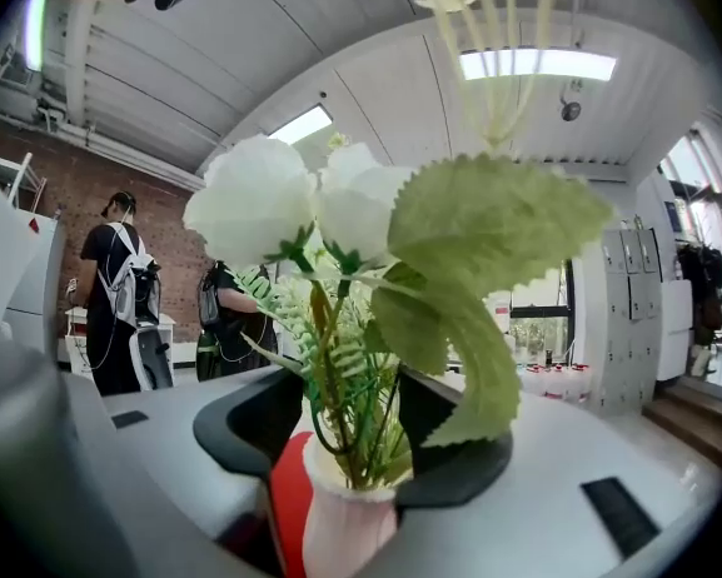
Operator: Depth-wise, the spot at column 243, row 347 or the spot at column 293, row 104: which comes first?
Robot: The spot at column 243, row 347
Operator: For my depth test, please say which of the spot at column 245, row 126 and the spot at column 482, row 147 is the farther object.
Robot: The spot at column 482, row 147
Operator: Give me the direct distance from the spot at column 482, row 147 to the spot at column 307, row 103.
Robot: 1.94 m
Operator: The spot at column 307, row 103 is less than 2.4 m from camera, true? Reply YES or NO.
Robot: YES
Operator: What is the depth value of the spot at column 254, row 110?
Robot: 1.11 m
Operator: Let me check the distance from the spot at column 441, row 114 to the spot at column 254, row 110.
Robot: 1.74 m
